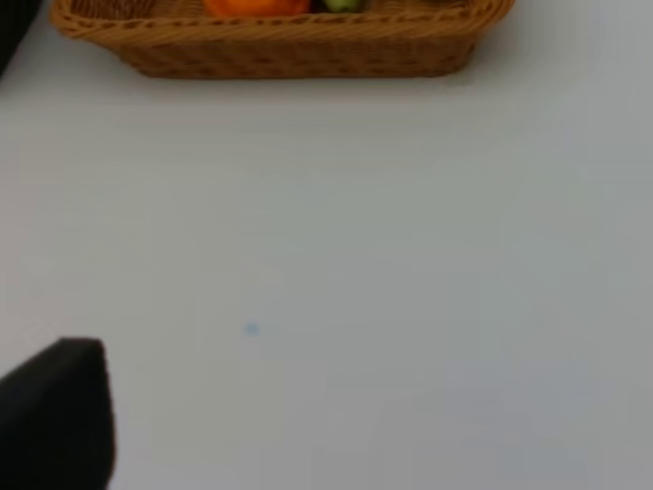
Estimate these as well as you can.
Q1. In 3D, how far are the fingertips from the tan basket at (276, 48) in millimeters? Leave out the unit. Write "absent" for anything that's not in the picture.
A1. 423

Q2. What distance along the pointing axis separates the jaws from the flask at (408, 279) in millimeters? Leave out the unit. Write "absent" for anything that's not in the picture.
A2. absent

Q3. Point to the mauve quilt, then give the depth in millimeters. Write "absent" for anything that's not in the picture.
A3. absent

